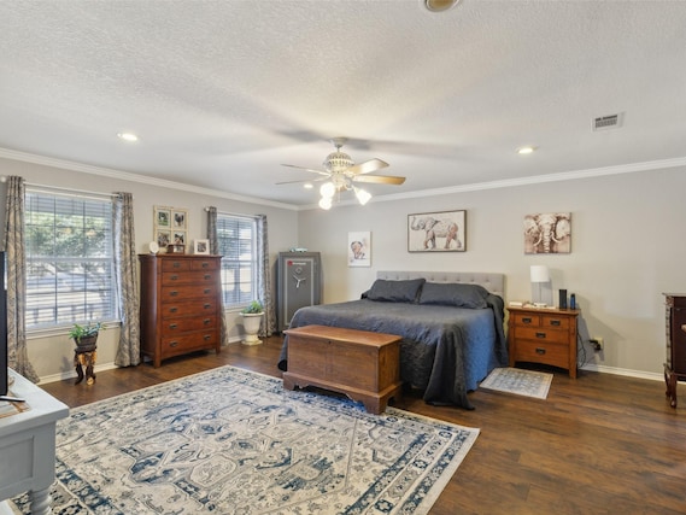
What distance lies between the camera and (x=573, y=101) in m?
2.43

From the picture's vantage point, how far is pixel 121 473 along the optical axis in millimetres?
2203

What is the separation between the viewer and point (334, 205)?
6514mm

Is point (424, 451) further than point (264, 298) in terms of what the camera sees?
No

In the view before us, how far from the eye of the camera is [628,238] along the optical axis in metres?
4.01

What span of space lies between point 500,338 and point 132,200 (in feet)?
15.9

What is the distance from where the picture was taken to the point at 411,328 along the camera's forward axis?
3.37m

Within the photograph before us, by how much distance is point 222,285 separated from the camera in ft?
19.0

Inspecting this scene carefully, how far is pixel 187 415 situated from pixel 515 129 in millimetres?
3623

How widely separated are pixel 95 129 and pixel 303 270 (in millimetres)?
3783

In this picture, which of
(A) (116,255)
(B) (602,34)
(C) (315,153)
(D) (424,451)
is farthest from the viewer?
(A) (116,255)

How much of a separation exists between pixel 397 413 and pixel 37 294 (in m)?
4.02

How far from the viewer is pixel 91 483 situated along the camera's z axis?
6.92 feet

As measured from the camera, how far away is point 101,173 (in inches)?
170

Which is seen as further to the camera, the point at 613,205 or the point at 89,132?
the point at 613,205

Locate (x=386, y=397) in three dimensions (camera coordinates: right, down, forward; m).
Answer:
(0.37, 1.20, 3.06)

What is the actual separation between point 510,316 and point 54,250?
536 centimetres

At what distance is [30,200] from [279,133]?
9.79 ft

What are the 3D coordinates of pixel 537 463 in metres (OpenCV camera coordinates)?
(1.24, 1.32, 2.27)

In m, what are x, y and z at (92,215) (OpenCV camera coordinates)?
(-3.05, -0.51, 4.39)

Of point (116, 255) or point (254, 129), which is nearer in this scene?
point (254, 129)

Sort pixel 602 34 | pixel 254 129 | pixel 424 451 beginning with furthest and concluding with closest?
pixel 254 129 > pixel 424 451 > pixel 602 34

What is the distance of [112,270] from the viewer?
455 cm
